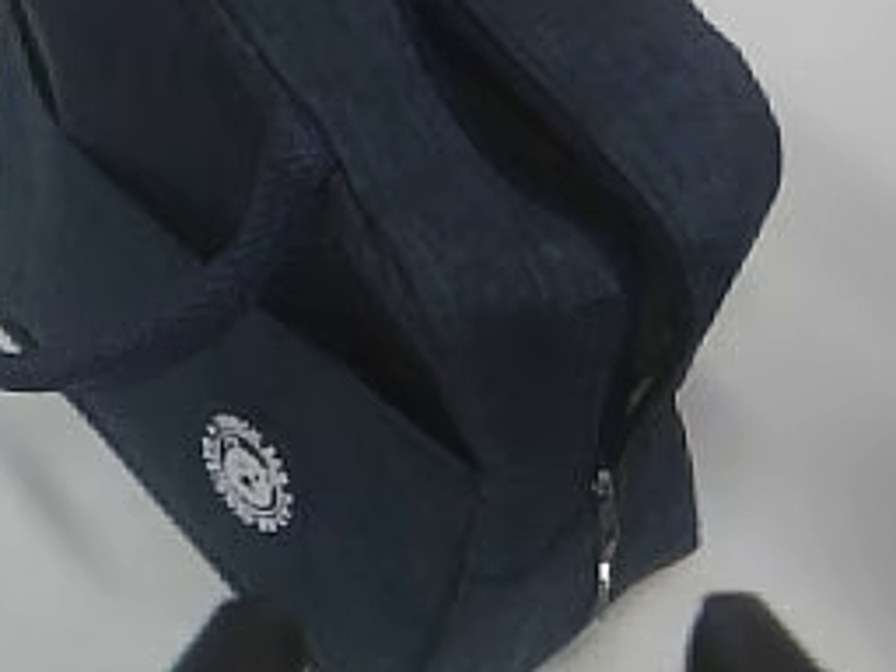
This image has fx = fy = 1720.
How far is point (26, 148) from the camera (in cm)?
47.2
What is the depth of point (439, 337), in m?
0.35
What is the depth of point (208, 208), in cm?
40.8
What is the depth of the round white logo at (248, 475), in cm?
45.0
